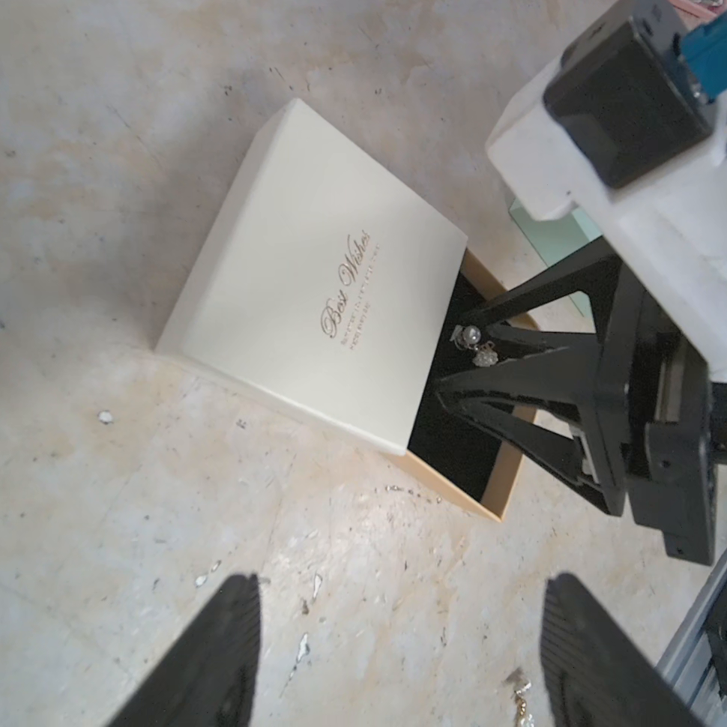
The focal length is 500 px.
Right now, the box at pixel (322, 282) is 99 mm from the gripper tips.
